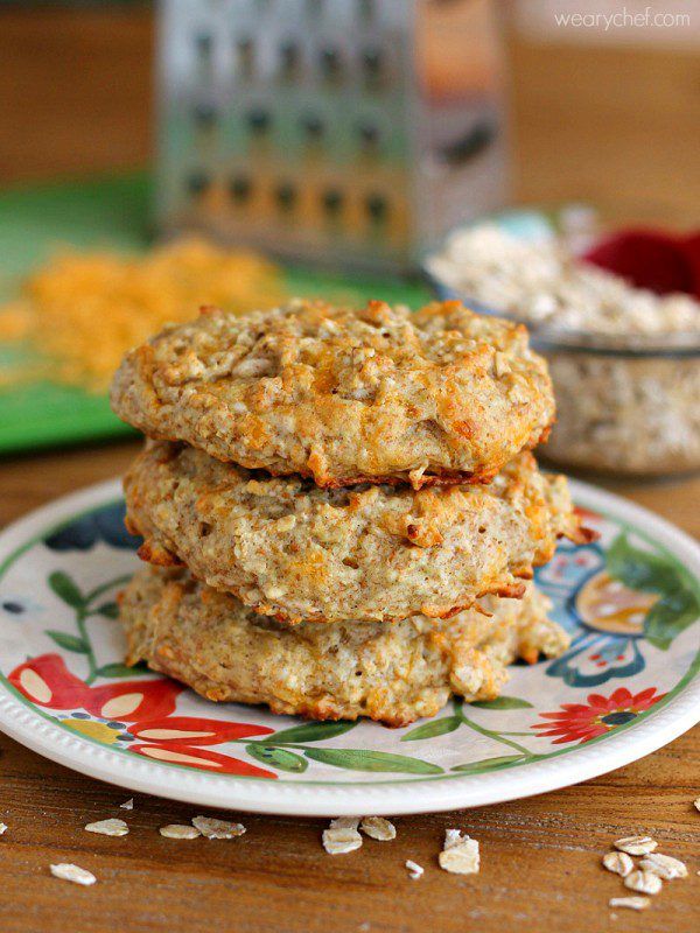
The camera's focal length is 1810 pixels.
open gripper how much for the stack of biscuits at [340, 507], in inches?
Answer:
I'd put it at 3.6 inches.
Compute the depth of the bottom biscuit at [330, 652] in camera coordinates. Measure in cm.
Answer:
The camera is 36.7 centimeters from the bottom biscuit at [330, 652].
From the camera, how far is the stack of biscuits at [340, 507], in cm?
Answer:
Roughly 35.2 centimeters.
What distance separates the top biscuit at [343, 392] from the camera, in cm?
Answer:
It's 35.3 centimeters away.
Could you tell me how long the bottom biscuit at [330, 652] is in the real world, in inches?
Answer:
3.5 inches.
